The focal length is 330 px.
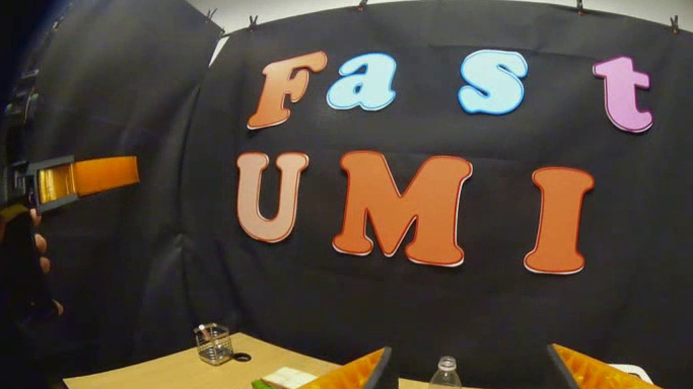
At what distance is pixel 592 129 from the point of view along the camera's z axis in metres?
0.649

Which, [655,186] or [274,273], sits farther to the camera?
[274,273]

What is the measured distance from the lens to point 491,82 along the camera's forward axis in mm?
778

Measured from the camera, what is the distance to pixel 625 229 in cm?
58.4

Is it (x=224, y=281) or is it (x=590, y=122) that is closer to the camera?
(x=590, y=122)

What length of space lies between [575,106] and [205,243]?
4.022 ft

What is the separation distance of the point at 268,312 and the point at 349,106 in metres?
0.768

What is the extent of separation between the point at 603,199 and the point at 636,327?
43.3cm

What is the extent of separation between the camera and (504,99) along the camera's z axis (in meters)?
0.759

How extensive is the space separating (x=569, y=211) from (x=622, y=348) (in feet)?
1.604

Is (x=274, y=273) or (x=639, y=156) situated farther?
(x=274, y=273)

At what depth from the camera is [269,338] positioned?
993 mm

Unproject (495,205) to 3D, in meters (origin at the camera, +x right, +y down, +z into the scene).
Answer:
(0.372, 0.030, 0.750)

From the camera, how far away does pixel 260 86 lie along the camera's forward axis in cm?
107.4

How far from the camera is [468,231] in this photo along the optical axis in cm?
77.4

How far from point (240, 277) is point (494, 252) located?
2.607ft

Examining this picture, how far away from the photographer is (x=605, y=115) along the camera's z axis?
63.5 centimetres

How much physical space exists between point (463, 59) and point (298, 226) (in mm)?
731

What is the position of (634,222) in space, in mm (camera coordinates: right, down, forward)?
(711, 77, 573)

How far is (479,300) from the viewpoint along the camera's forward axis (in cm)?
74.6

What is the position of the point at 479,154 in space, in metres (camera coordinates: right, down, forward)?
(0.335, -0.120, 0.774)
